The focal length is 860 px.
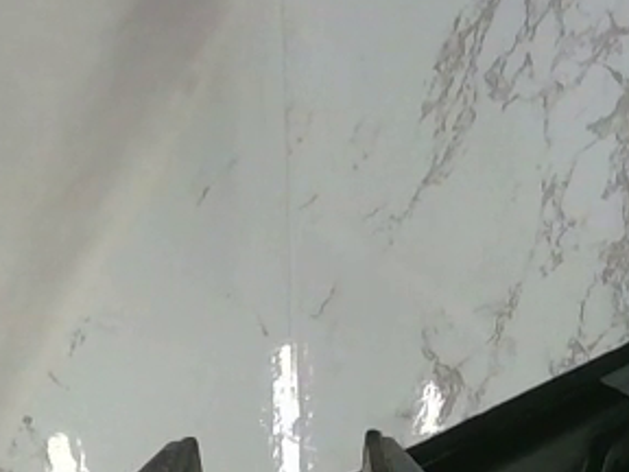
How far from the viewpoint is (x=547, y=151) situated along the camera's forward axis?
1.008 feet

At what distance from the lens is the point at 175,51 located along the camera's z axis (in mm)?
210

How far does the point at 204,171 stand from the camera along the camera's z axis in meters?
0.227

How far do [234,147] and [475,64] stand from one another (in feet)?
0.281

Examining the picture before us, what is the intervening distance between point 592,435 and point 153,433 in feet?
0.798

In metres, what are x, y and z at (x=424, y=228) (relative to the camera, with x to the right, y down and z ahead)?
(0.036, -0.002, 0.285)

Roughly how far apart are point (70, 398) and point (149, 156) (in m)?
0.069

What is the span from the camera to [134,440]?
0.245 meters

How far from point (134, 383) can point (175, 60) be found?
0.089 metres

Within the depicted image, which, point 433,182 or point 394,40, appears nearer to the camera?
point 394,40

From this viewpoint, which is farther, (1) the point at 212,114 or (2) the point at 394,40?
(2) the point at 394,40

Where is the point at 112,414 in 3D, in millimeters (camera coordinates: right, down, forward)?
(-57, 50, 236)

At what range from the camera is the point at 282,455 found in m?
0.284

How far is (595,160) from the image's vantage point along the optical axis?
0.326 m

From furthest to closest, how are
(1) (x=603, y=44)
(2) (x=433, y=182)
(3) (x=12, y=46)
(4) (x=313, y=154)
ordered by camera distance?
(1) (x=603, y=44)
(2) (x=433, y=182)
(4) (x=313, y=154)
(3) (x=12, y=46)

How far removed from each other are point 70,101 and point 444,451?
218 millimetres

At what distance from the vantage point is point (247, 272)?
0.812 ft

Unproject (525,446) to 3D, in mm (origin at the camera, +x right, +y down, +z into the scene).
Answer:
(94, 94, 375)

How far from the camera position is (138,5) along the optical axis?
20.1 centimetres

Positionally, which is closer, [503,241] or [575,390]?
[503,241]

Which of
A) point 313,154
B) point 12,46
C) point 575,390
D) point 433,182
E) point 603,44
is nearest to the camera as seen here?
point 12,46

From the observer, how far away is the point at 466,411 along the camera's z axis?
33.9 centimetres

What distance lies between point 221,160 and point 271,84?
2.4cm
